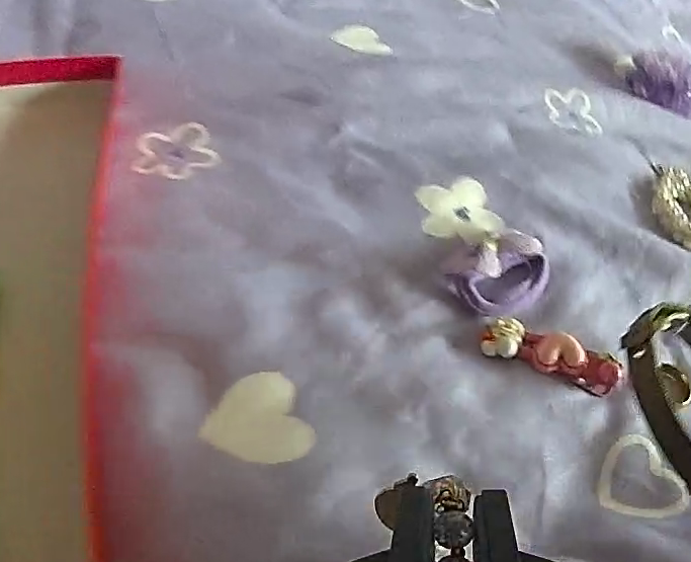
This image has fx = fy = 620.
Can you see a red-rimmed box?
Yep.
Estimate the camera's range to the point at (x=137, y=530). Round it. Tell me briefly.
Roughly 7 in from the viewpoint.
